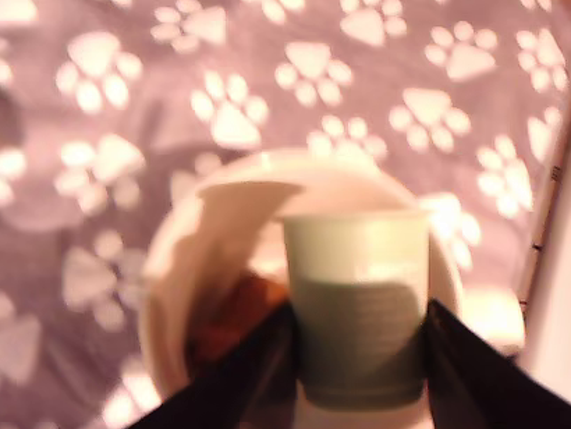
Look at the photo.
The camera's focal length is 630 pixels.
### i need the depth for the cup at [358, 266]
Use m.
about 0.110 m

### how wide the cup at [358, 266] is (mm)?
about 24 mm

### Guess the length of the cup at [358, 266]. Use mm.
about 36 mm

